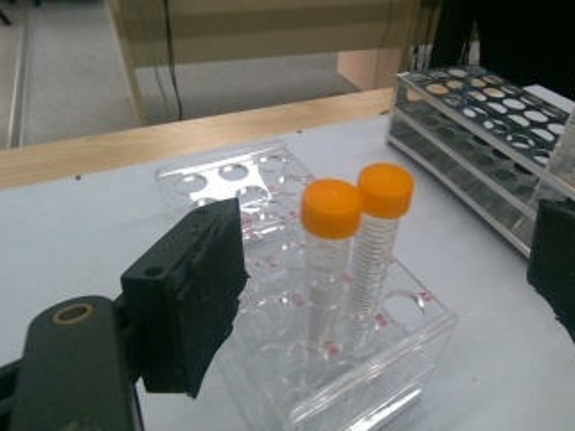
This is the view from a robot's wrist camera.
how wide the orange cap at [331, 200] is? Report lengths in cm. About 2.0 centimeters
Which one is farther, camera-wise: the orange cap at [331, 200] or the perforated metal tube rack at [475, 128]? The perforated metal tube rack
